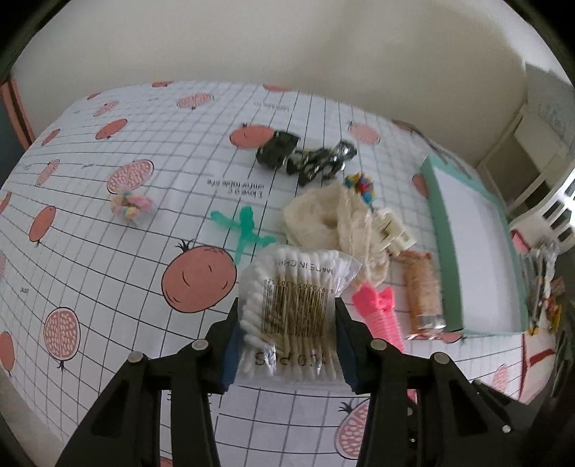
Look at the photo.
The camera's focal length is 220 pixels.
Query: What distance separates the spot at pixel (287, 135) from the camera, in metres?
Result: 0.257m
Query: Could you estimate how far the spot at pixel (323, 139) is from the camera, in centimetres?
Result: 30.9cm
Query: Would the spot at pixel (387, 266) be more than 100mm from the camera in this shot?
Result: yes
